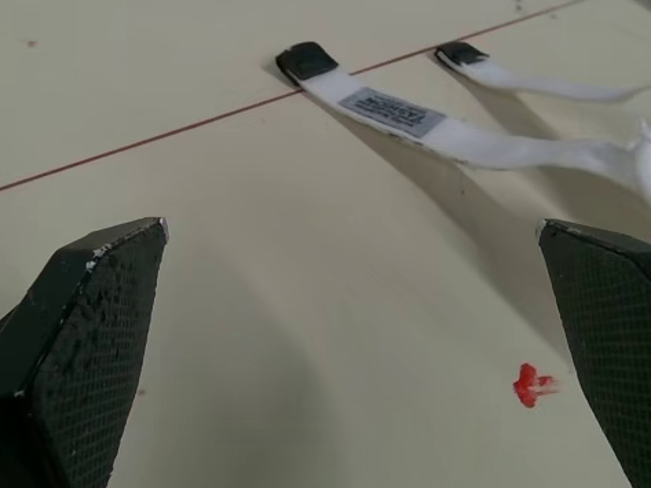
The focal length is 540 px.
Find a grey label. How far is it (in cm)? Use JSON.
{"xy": [399, 113], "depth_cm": 22.4}
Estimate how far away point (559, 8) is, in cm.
34.3
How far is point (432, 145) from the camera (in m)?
0.213
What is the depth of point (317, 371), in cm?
14.0
